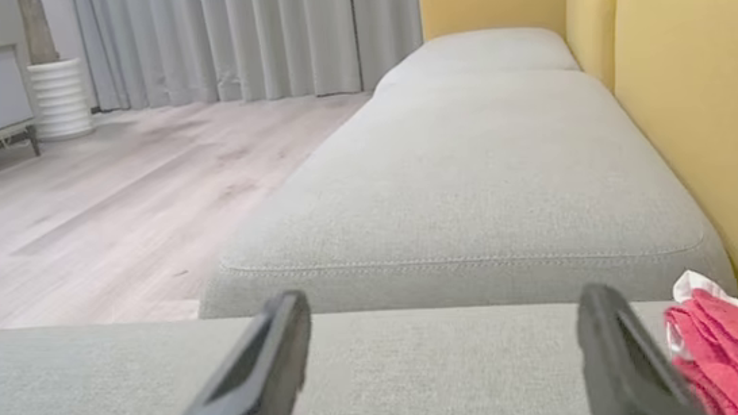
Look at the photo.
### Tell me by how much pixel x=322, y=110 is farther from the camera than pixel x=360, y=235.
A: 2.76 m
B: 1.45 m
A

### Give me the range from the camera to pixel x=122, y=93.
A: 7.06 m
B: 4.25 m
B

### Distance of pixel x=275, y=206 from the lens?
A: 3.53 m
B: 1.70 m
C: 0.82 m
C

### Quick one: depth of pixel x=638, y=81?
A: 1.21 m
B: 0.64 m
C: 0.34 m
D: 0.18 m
A

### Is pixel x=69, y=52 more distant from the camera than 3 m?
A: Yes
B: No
A

